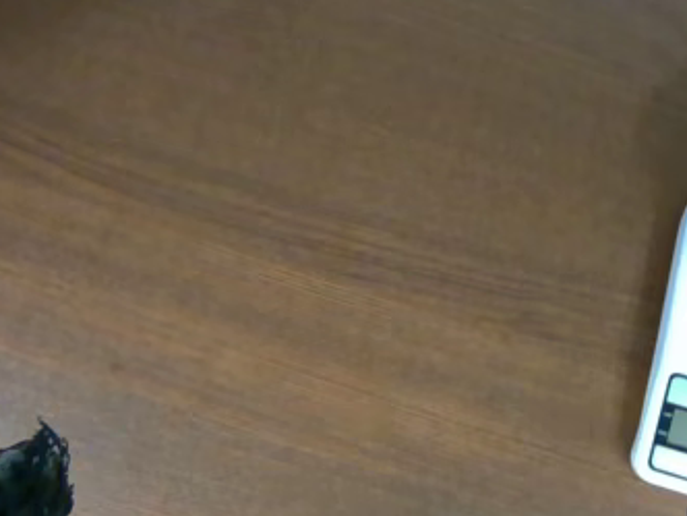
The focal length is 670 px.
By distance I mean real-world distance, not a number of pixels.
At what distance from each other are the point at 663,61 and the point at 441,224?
19.3 centimetres

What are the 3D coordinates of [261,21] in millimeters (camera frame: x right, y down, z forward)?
(-53, -154, 440)

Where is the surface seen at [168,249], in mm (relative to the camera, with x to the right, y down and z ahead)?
(-102, -5, 404)

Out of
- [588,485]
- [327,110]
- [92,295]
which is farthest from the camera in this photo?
[327,110]

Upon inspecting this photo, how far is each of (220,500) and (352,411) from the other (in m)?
0.086

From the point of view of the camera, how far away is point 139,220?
0.408 m

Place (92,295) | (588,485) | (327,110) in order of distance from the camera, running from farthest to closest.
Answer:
(327,110)
(92,295)
(588,485)

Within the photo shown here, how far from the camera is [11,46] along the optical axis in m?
0.434

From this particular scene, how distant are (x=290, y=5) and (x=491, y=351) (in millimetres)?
257

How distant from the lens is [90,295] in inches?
15.66

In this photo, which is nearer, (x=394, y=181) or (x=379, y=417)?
(x=379, y=417)

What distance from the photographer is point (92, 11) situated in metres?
0.440

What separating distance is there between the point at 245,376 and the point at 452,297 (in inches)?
5.05

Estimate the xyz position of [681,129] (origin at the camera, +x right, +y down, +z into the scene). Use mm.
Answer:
(223, -84, 424)

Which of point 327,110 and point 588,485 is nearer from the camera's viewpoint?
point 588,485

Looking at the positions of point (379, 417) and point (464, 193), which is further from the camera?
point (464, 193)

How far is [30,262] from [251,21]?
0.660 ft

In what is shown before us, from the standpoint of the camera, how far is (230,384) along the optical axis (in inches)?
15.21

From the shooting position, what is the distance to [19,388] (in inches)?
15.17

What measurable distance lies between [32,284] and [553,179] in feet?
1.044

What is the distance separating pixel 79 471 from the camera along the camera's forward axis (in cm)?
37.6

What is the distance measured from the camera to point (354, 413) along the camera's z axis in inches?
15.06

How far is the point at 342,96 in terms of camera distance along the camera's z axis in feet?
1.403
